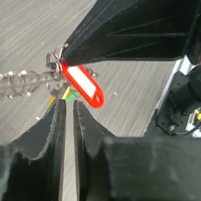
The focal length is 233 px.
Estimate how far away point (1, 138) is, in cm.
36.8
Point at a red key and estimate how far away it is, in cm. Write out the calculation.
Position in the image: (84, 86)
Endpoints: (70, 66), (102, 105)
Size in the image = √((102 − 70)² + (105 − 66)²) = 50 px
Physical size ≈ 3.8 cm
Depth = focal length × physical size / size in the image = 233 × 3.8 / 50 = 17.7 cm
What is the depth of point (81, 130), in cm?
9.2
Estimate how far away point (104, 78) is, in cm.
51.3
